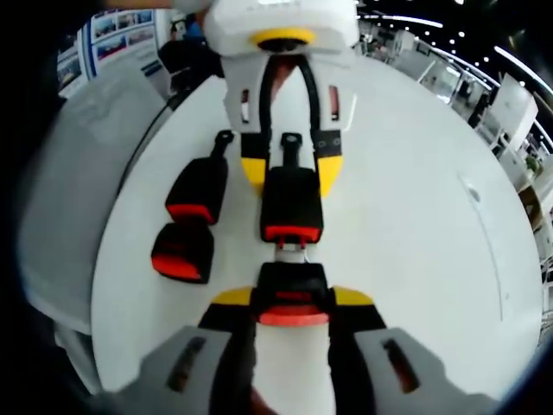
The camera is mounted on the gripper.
lens-to-point at (385, 307) distance: 0.131 metres
lens-to-point at (219, 132) distance: 0.239 metres
lens-to-point at (337, 245) distance: 0.164 metres
lens-to-point at (151, 161) distance: 0.219 metres
lens-to-point at (406, 321) distance: 0.121 metres
lens-to-point at (437, 186) distance: 0.221 metres
est. distance the point at (406, 321) to the point at (385, 307): 0.031 metres
